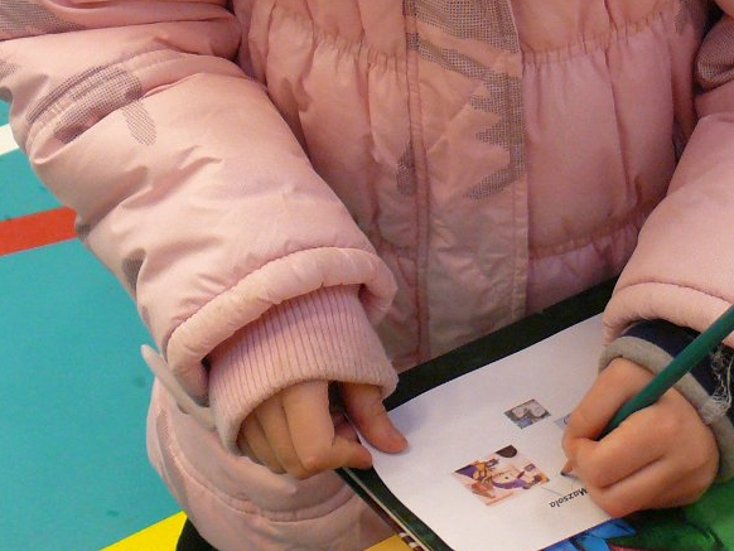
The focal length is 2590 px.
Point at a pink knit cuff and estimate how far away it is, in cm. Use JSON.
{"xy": [295, 354], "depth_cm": 119.6}
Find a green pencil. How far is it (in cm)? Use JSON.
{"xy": [708, 341], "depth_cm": 113.9}
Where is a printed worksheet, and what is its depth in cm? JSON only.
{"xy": [536, 395], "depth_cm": 121.9}
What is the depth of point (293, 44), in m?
1.289
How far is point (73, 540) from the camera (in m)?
1.805
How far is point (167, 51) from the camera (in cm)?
127.4
